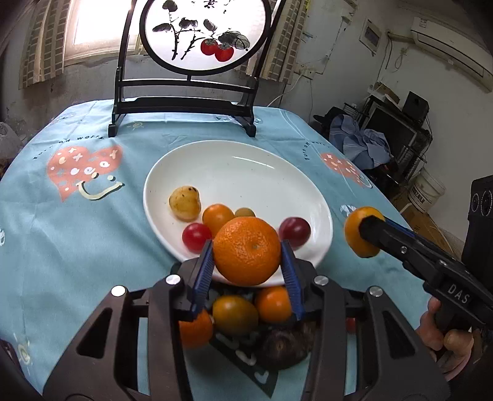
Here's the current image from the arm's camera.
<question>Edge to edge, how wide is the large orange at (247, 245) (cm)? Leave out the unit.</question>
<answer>4.1</answer>
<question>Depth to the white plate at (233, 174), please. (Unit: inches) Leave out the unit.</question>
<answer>12.3</answer>
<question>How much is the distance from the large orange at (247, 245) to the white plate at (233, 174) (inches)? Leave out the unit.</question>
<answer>8.5</answer>
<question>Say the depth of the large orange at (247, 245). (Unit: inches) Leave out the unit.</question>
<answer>4.2</answer>
